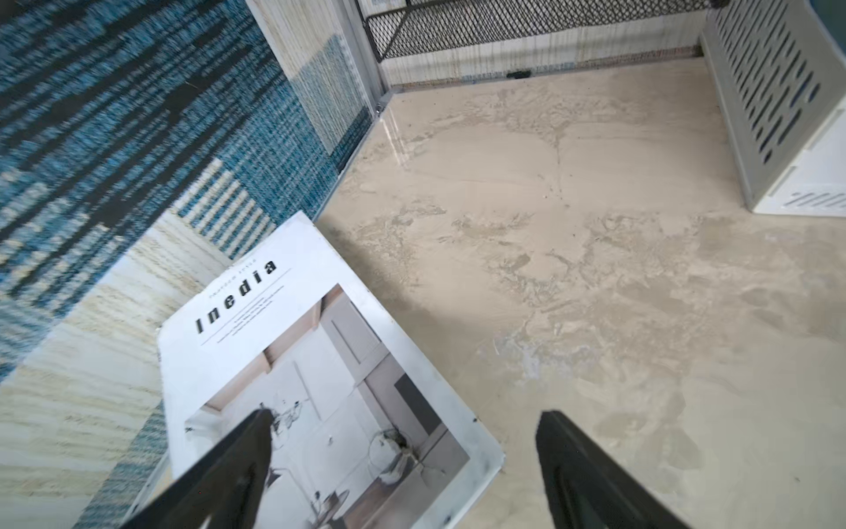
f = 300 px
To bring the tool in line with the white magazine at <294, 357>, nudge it left.
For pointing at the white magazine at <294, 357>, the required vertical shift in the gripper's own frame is down.
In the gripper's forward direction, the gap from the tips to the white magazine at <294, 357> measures 0.101m.
